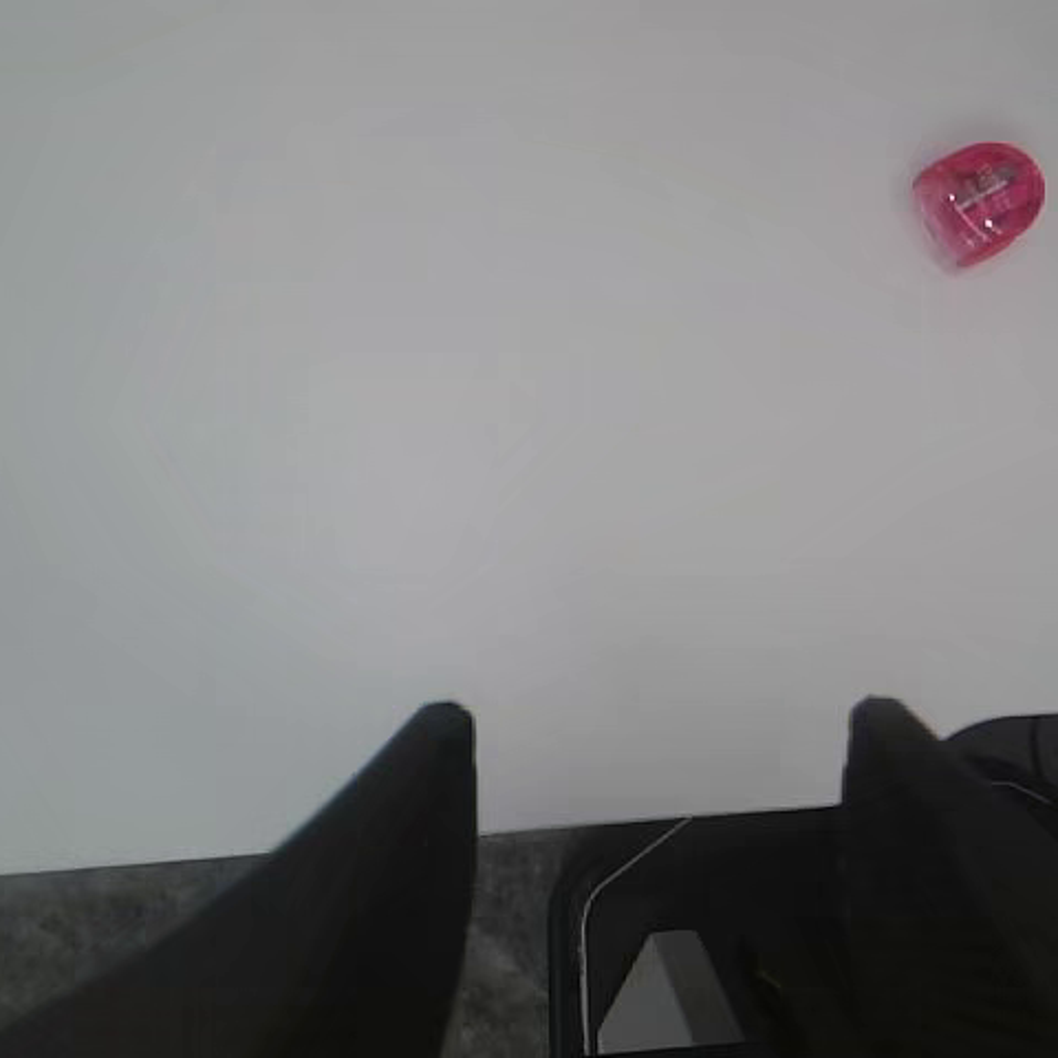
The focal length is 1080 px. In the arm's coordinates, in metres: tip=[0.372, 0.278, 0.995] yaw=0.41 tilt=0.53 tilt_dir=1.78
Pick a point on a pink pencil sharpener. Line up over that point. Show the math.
Pink pencil sharpener: at (979, 197)
Where the gripper would land: (564, 696)
Offset right in the image ≈ 0.137 m
Offset up in the image ≈ 0.169 m
Image right, in the arm's axes = (cos(yaw), sin(yaw)) = (cos(0.41), sin(0.41)) = (0.917, 0.399)
Image up, in the arm's axes = (-sin(yaw), cos(yaw)) = (-0.399, 0.917)
Move = offset right * image right + offset up * image up = 0.137 * (0.917, 0.399) + 0.169 * (-0.399, 0.917) = (0.058, 0.210) m
New position = tip + move = (0.372, 0.278) + (0.058, 0.210) = (0.430, 0.488) m
Length of the move = sqrt(0.058^2 + 0.210^2) = 0.218 m
Lined up to begin with (within 0.02 m)? 0.218 >= 0.02, so no
